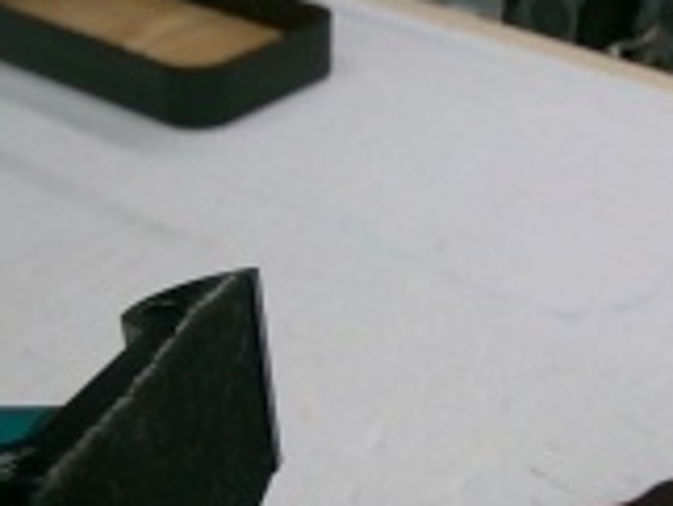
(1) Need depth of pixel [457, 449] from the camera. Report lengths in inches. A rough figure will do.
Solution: 10 inches.
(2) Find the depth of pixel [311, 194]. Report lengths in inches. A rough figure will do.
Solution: 14 inches.
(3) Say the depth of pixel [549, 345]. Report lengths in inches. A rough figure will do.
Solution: 11 inches.
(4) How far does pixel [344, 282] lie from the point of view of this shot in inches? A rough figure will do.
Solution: 12 inches.
